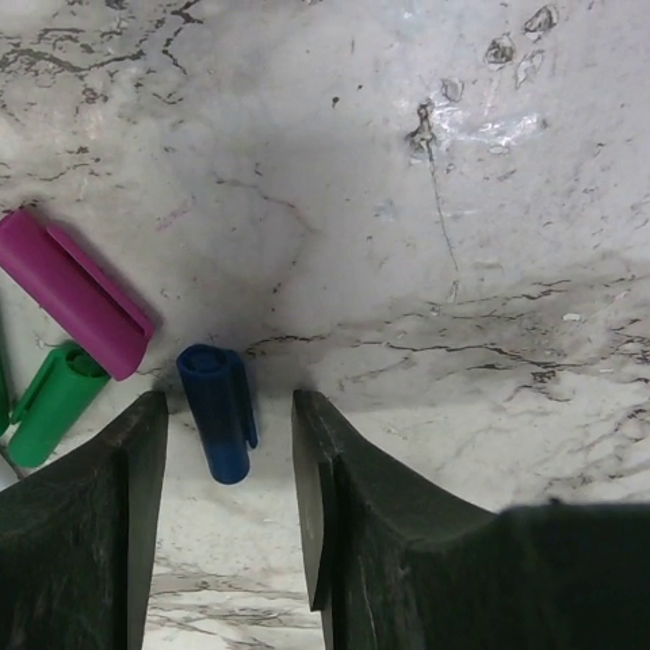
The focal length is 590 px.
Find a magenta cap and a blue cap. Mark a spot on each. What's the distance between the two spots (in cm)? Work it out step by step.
Magenta cap: pixel (65, 291), depth ~ 12.0 cm
Blue cap: pixel (217, 409), depth ~ 13.7 cm
Gap across the image ~ 4.0 cm
Depth gap = 13.7 - 12.0 = 1.7 cm
Distance = sqrt(gap across the image**2 + depth gap**2) = sqrt(4.0**2 + 1.7**2) = 4.3 cm
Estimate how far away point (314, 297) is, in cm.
13.0
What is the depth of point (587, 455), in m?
0.160
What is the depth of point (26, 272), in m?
0.117
